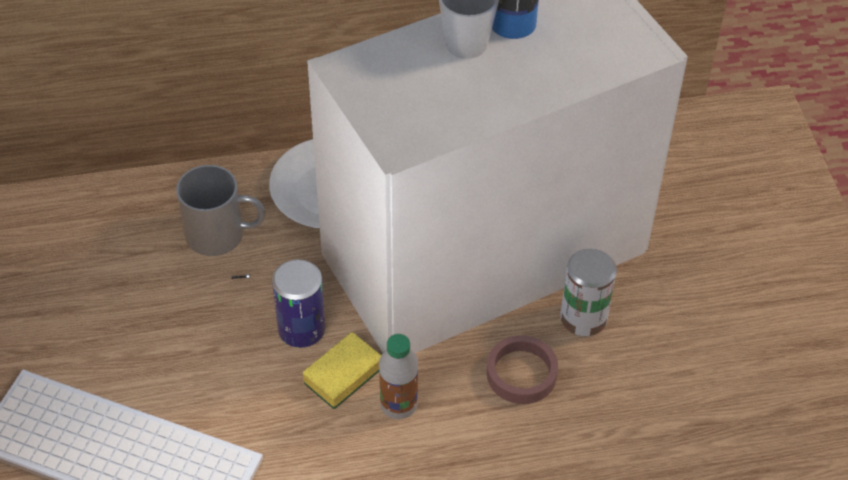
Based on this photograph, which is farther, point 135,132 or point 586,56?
point 135,132

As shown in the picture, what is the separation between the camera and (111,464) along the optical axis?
1898 millimetres

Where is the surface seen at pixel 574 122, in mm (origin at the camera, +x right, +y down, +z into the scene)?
(186, -145, 1817)

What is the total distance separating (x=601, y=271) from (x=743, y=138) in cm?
45.5

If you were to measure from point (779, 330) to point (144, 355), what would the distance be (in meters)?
0.882

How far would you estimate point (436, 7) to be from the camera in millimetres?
2511

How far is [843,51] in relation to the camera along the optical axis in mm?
3607

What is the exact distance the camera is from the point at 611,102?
182.5 cm

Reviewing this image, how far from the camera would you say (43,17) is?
2.374m

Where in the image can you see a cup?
(467,25)

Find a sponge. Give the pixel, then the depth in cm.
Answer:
(342, 370), 197.6 cm

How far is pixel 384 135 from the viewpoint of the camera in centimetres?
175.2

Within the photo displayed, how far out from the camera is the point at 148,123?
2604 mm

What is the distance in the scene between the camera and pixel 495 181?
1826mm

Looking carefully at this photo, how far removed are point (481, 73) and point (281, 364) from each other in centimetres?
50.1

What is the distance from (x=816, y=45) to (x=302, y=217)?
1.907 m

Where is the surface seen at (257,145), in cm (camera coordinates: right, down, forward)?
(-30.5, -17.3, 269.8)

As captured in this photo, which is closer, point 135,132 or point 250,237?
point 250,237
